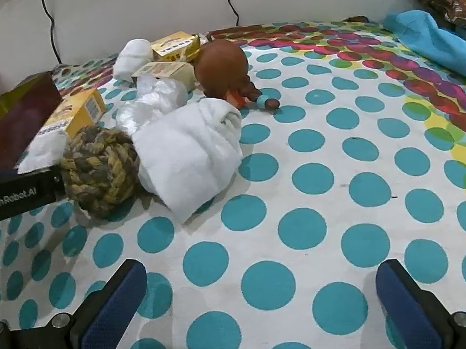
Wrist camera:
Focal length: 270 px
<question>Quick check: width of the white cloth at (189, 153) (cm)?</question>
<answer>Approximately 6.9 cm.</answer>
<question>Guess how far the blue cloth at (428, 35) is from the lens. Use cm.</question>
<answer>I'd say 25.1 cm.</answer>
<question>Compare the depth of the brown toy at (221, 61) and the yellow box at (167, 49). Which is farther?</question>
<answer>The yellow box, by depth.</answer>
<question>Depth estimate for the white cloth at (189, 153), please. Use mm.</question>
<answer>It's about 132 mm away.</answer>
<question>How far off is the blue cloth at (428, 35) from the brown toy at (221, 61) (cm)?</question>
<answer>26.1 cm</answer>
